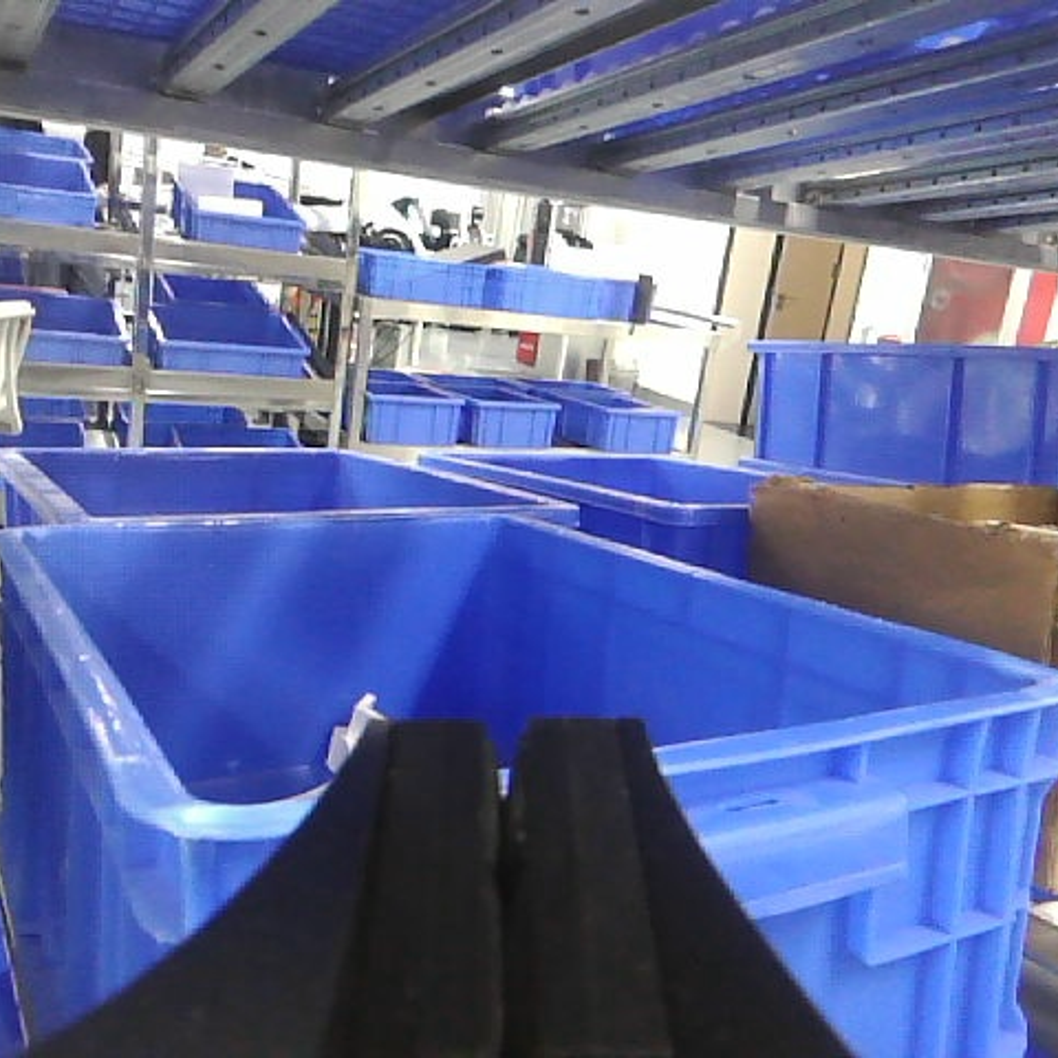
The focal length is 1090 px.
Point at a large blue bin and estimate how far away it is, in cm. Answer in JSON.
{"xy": [95, 483], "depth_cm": 100.5}
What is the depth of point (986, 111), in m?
1.01
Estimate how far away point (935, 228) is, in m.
1.60
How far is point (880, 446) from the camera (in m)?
1.25
